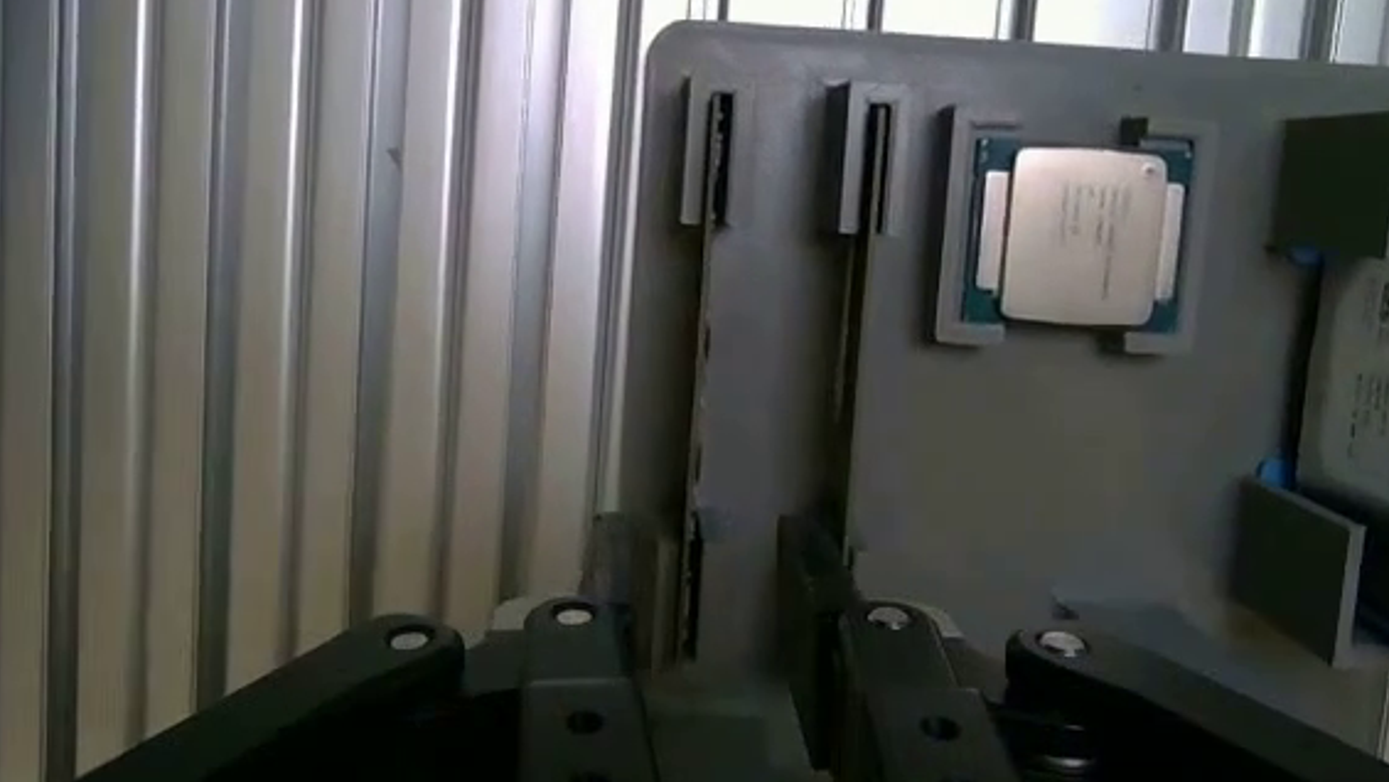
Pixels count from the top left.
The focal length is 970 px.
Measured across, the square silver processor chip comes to 4 centimetres.
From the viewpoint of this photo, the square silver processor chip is 23 centimetres away.
